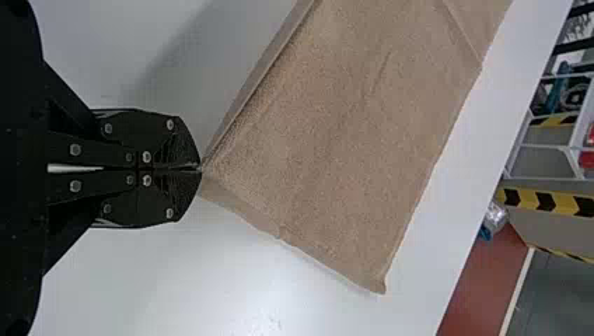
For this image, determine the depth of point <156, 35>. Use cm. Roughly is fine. 26
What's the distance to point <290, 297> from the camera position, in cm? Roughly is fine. 33
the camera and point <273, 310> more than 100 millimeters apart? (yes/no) yes
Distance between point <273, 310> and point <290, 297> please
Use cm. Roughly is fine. 2
